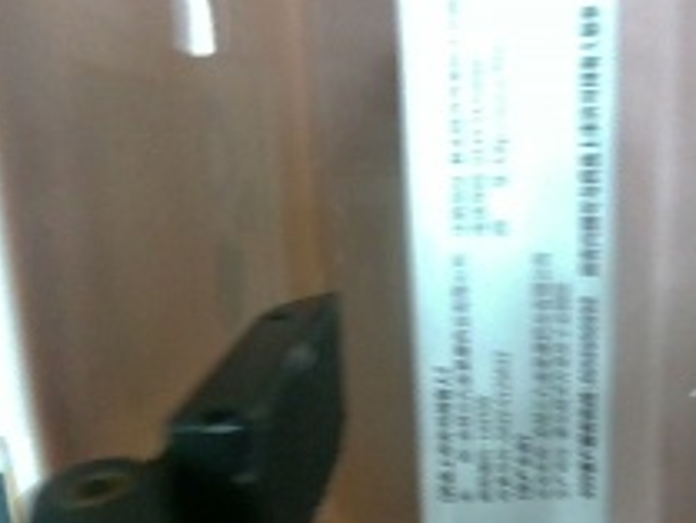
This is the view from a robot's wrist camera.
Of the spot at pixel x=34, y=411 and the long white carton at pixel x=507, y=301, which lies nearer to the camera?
the spot at pixel x=34, y=411

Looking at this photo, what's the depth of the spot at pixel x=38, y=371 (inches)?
3.0 in

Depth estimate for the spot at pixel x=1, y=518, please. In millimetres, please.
288 mm

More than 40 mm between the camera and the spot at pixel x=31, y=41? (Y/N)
Y

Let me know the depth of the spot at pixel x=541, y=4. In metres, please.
0.090 m

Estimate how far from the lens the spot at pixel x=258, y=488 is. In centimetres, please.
6.8 cm

